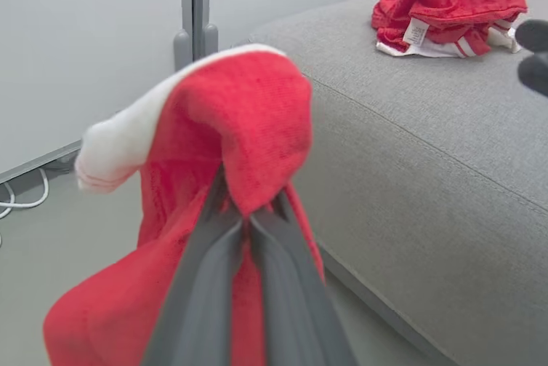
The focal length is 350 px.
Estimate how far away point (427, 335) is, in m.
0.41
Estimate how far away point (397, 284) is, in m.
0.42
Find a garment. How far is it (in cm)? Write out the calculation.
Pixel: (447, 12)
Endpoints: (374, 8), (525, 11)
Span in the image = √((525 − 374)² + (11 − 8)²) = 151 px
Physical span ≈ 18.0 cm
Depth = focal length × physical span ÷ span in the image = 350 × 18.0 ÷ 151 = 41.7 cm
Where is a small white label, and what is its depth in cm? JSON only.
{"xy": [415, 35], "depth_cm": 44.5}
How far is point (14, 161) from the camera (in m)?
0.63
